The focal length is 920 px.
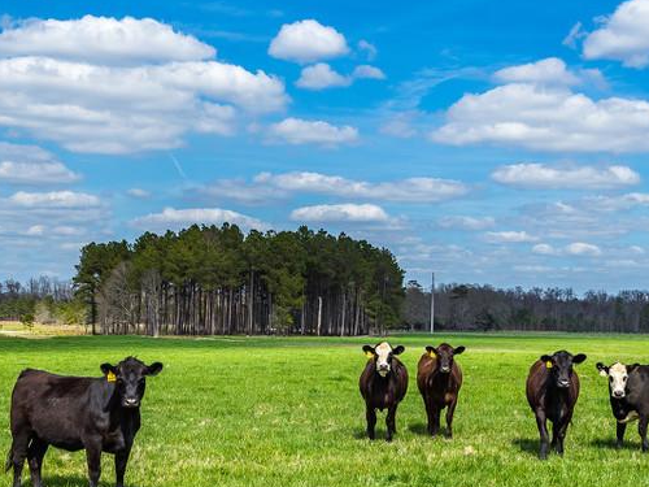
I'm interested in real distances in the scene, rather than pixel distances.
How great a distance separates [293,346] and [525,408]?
5308cm

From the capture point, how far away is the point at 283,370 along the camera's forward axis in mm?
38203

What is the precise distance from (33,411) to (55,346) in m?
56.8

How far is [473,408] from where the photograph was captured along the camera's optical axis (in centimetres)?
2288

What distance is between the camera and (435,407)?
59.1ft

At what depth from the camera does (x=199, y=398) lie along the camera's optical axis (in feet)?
84.7

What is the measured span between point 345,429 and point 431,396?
208 centimetres

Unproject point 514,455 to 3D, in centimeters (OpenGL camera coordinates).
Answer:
(319, -356, -1503)

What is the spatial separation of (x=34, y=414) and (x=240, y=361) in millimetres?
33393

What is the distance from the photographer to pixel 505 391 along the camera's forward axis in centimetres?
2792

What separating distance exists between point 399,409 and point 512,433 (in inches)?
183

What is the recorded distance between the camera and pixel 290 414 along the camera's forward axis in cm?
2168

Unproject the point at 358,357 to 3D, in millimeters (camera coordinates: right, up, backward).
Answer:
(1965, -6488, -51271)

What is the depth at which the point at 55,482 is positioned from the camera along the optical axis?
12980 millimetres

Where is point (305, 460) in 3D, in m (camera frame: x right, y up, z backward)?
(-0.30, -3.52, -14.65)

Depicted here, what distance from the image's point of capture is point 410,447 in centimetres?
1600

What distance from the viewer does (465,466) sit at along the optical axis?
45.6 feet

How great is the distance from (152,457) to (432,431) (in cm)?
571
